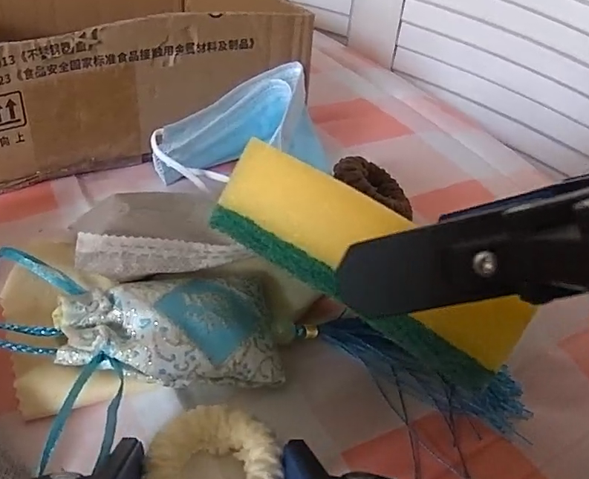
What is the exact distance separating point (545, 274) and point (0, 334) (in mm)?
179

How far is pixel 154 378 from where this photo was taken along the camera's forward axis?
0.535ft

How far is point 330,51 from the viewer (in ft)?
1.574

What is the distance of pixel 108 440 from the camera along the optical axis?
0.155 metres

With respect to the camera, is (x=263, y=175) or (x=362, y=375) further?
(x=362, y=375)

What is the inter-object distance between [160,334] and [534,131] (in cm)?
40.5

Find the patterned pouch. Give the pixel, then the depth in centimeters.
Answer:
(177, 327), 16.8 centimeters

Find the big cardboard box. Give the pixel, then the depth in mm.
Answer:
(88, 74), 247 mm

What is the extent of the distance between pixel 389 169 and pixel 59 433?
0.228 m

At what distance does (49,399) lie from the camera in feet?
0.531

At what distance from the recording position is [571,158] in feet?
1.448

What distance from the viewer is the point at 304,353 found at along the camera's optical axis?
0.198m

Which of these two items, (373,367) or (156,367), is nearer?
(156,367)

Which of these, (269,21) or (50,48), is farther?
(269,21)

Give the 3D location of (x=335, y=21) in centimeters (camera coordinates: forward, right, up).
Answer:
(56.4, 4.9, 23.5)

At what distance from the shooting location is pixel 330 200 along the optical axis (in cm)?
16.3

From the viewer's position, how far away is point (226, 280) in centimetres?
19.2

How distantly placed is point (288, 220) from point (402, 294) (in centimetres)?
5.4

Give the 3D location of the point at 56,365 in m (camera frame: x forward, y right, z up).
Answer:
(0.168, -0.079, -0.041)
